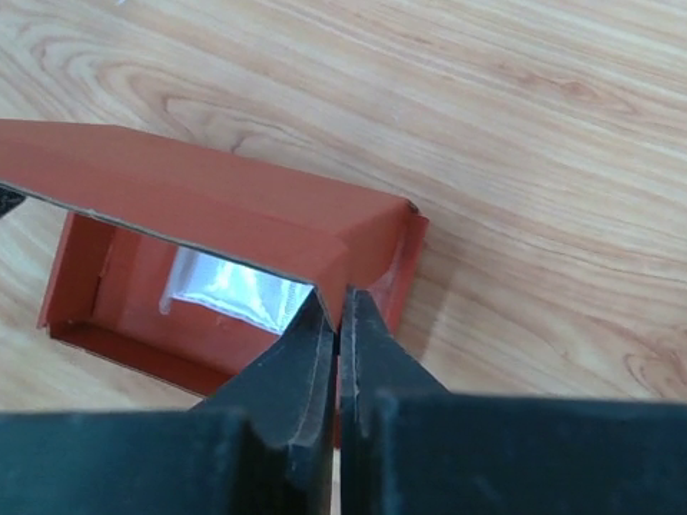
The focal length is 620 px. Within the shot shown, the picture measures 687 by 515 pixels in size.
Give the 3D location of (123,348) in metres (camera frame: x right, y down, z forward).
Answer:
(-0.084, 0.035, 0.235)

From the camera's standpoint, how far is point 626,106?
0.736 ft

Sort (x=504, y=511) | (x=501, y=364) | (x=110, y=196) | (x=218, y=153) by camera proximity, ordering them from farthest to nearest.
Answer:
(x=218, y=153)
(x=501, y=364)
(x=110, y=196)
(x=504, y=511)

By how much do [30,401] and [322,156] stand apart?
157mm

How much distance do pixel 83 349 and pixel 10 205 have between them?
0.215 feet

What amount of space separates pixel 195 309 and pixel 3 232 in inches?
4.09

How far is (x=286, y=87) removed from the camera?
25.2 cm

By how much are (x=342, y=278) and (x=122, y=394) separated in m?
0.151

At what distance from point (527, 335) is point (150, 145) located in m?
0.152

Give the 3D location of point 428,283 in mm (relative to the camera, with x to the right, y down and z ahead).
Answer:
(31, 10, 229)

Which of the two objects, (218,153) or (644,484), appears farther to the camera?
(218,153)

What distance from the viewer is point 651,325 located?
0.696ft

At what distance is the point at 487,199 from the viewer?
229 millimetres

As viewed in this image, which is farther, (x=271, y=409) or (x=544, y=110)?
(x=544, y=110)

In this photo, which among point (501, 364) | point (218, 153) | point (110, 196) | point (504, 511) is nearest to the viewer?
point (504, 511)

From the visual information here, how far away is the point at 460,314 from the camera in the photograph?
22.5cm

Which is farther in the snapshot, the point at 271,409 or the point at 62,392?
the point at 62,392

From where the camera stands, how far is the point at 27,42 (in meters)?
0.282

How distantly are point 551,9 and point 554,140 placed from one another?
5.4 centimetres

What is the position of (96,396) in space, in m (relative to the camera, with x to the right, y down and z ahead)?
(-0.100, 0.056, 0.248)

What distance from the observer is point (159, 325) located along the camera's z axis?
23.9cm

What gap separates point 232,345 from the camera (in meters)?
0.233

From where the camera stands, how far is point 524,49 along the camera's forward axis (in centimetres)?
23.5
